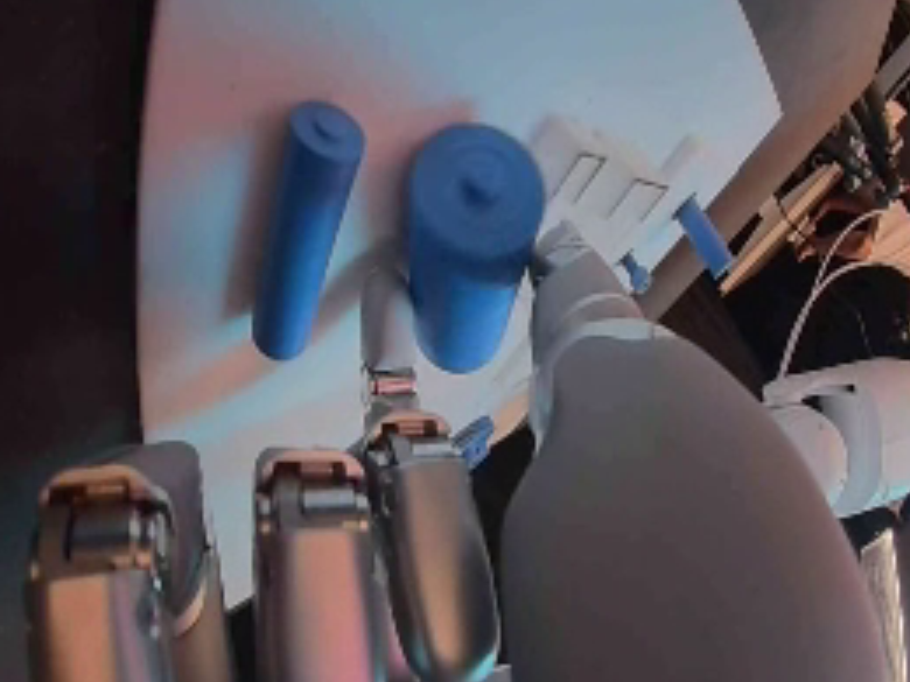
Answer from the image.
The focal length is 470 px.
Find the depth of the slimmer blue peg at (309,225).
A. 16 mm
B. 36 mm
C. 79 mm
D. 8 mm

C. 79 mm

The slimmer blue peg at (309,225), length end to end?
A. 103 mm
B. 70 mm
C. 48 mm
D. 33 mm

C. 48 mm

